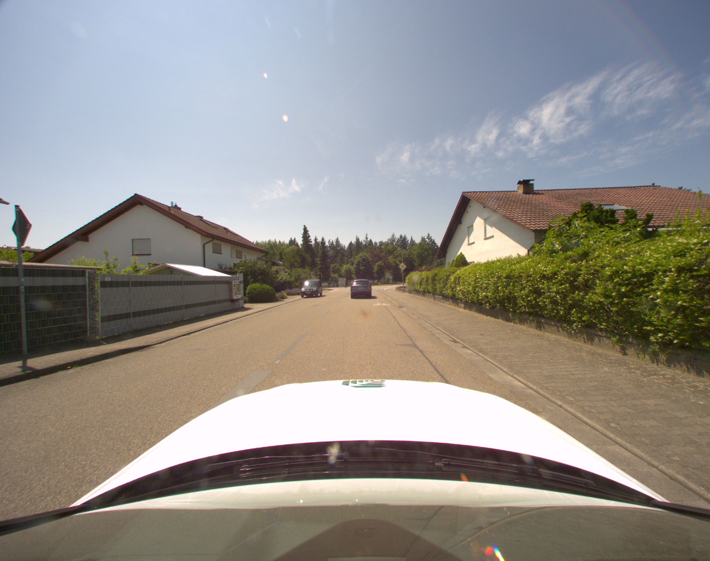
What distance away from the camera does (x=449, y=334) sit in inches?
281

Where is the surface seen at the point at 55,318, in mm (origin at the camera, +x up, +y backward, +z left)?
(-987, -6627, 7596)

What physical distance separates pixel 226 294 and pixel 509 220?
1569 centimetres

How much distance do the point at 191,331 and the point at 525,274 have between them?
1039cm

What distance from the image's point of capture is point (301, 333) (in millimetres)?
7698

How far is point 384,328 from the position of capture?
27.7 ft

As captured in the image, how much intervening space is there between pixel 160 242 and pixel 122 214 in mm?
3674

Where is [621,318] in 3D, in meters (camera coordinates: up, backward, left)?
(-0.68, -4.58, -4.51)

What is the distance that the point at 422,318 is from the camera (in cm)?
1032

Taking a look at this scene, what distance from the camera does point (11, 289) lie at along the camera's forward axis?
5886 mm

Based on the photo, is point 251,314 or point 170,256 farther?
point 170,256

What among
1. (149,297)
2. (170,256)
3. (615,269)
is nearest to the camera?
(615,269)

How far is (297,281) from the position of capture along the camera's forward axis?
35.5 m

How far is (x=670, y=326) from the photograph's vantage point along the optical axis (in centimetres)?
382

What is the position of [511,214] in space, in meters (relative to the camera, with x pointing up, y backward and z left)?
(3.43, -14.28, -8.14)

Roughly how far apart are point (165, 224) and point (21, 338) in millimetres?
17265

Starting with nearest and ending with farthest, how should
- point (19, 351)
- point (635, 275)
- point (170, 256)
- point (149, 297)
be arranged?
point (635, 275)
point (19, 351)
point (149, 297)
point (170, 256)

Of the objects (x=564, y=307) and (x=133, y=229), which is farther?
(x=133, y=229)

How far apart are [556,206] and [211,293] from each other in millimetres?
19724

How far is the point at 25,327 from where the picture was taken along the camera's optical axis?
19.8 ft

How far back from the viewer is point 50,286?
651cm

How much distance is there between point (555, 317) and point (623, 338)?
1584 mm

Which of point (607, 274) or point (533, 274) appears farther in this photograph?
point (533, 274)
